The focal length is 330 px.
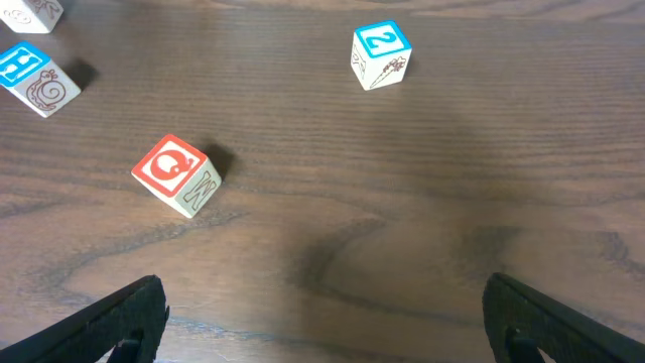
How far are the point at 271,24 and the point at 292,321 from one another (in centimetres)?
22.0

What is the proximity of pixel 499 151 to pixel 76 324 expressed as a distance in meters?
0.225

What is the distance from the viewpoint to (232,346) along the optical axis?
6.40 inches

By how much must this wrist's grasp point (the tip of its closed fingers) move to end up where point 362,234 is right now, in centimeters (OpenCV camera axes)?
(2.5, -0.4, 9.2)

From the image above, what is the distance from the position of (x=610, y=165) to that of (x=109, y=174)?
316 millimetres

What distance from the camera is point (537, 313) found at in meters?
0.071

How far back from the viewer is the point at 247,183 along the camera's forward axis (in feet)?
0.660

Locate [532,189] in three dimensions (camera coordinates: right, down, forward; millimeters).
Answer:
(131, 6, 199)

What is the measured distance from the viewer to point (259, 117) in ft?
0.729

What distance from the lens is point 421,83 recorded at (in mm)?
235

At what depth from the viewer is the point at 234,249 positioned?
0.602 feet

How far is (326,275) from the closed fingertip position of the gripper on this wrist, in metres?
0.084

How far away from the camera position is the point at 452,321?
0.167 metres

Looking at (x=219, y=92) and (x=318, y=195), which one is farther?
(x=219, y=92)

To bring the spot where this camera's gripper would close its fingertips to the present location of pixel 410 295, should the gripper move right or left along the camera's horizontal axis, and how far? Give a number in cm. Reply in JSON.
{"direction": "right", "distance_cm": 4.8}

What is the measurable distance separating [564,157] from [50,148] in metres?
0.334

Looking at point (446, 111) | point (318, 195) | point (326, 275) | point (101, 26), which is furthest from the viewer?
point (101, 26)

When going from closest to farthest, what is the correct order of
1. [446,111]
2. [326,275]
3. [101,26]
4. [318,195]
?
[326,275] → [318,195] → [446,111] → [101,26]

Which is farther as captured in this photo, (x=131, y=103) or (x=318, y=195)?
(x=131, y=103)

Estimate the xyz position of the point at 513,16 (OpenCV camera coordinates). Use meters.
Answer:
(0.159, -0.134, 0.265)

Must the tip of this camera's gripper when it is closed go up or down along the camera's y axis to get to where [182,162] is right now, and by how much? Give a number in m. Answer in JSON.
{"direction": "up", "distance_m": 0.044}

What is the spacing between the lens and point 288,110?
225 millimetres

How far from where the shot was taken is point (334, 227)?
18.9 centimetres

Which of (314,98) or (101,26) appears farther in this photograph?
(101,26)

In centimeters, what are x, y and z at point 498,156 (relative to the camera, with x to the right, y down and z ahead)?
(11.5, -1.5, 20.9)

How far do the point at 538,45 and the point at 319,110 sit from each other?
0.591 ft

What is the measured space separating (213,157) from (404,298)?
14.2cm
